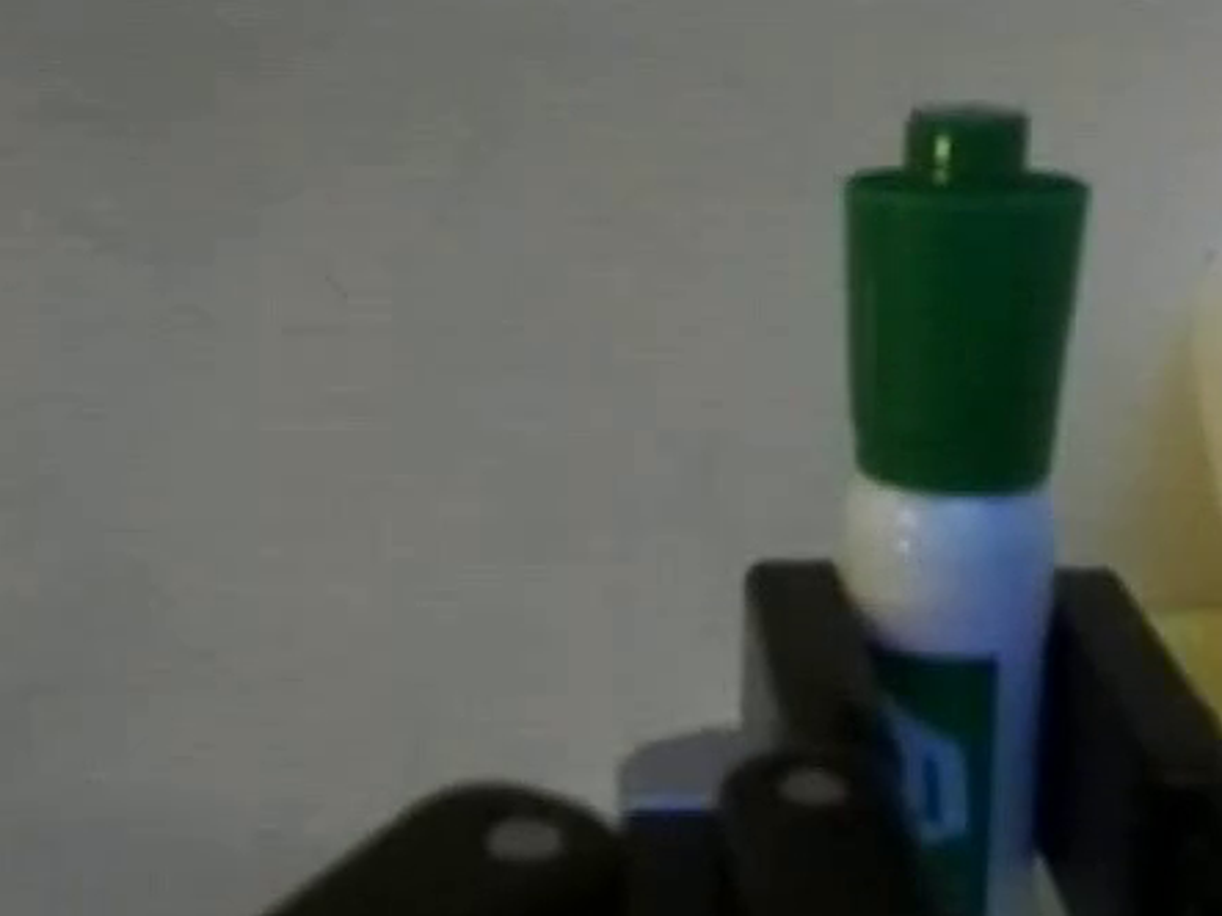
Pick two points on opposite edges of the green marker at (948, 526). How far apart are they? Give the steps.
Actual size ≈ 1.6 cm
Endpoints: (846, 518), (1052, 536)
Apparent size = sqrt((1052 - 846)^2 + (536 - 518)^2) = 207 px
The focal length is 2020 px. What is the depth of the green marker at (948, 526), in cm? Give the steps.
Depth = focal length * actual size / apparent size = 2020 * 1.6 / 207 = 15.6 cm
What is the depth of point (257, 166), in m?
0.269
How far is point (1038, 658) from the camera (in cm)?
16.2
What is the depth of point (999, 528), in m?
0.156
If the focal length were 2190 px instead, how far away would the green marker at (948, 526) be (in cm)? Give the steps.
Depth = focal length * actual size / apparent size = 2190 * 1.6 / 207 = 16.9 cm
